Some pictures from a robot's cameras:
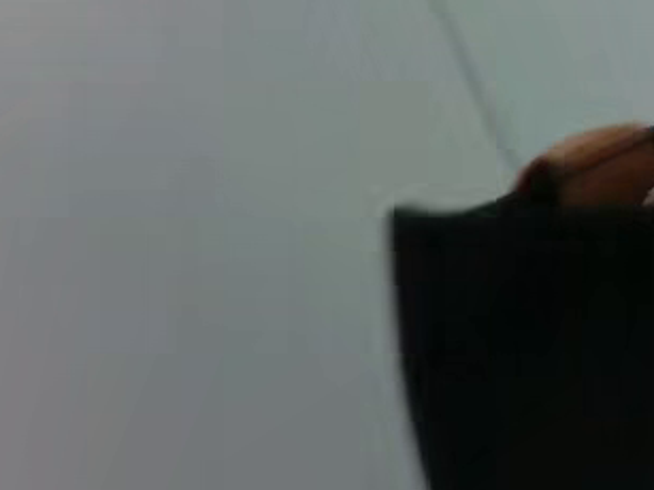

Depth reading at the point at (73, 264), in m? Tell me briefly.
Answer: Estimated at 0.511 meters.
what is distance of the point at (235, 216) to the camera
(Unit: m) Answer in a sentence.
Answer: That's 0.559 meters.
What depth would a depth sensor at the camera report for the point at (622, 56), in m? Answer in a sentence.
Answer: That's 0.741 meters.
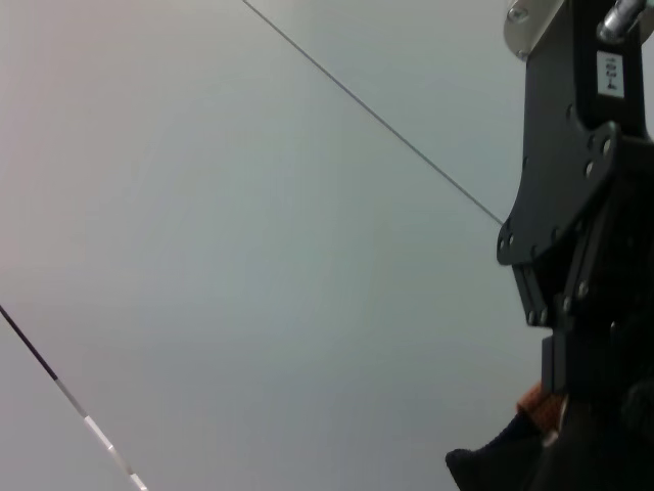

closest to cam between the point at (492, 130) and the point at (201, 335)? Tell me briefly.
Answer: The point at (201, 335), I think.
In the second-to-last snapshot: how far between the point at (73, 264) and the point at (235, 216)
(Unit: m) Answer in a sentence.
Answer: I'd say 0.079 meters.
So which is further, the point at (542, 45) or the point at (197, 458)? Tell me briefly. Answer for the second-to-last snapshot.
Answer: the point at (542, 45)
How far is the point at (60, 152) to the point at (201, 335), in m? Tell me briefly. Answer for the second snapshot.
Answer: Best guess: 0.211 meters.
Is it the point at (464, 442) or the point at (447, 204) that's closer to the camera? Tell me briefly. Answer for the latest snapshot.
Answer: The point at (464, 442), it seems.
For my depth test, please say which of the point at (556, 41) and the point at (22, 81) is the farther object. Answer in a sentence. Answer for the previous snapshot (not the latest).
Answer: I think the point at (556, 41).
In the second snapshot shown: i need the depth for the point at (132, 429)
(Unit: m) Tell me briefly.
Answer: Roughly 0.460 meters from the viewpoint.
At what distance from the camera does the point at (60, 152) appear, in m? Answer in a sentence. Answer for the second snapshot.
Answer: It's roughly 0.549 meters from the lens.
